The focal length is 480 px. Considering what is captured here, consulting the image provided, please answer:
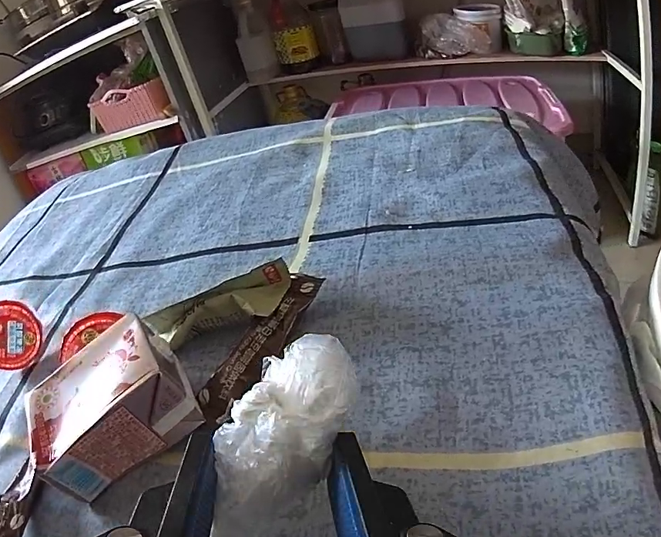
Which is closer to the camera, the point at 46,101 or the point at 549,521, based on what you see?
the point at 549,521

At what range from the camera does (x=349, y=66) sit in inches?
46.77

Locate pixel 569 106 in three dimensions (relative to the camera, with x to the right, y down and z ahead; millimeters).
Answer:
(706, -487, 1210)

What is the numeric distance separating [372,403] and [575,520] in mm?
95

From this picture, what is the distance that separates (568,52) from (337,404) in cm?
123.9

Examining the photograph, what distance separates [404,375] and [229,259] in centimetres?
15.2

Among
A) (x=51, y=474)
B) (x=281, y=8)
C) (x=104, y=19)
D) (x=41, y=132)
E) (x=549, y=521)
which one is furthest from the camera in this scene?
(x=41, y=132)

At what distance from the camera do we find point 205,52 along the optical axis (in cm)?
109.1

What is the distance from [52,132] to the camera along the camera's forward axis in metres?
1.214

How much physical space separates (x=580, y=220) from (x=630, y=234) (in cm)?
93.1

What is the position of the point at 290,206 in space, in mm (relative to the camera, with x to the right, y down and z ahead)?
(-29, -45, 341)

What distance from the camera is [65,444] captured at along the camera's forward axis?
0.512 feet

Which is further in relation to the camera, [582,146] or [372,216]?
[582,146]

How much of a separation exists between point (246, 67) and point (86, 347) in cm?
120.2

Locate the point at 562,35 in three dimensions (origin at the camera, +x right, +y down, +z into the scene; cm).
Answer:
(59.9, -60.3, 99.6)

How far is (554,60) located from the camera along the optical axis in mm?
1017

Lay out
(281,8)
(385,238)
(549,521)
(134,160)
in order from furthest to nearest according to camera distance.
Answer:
1. (281,8)
2. (134,160)
3. (385,238)
4. (549,521)

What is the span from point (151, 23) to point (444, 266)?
0.979 meters

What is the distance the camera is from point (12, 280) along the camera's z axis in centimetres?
36.2

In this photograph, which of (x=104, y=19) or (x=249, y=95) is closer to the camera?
(x=104, y=19)

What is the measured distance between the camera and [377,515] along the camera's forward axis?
8.0 cm

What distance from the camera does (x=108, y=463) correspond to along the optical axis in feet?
0.551

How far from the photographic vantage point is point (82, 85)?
3.859 ft
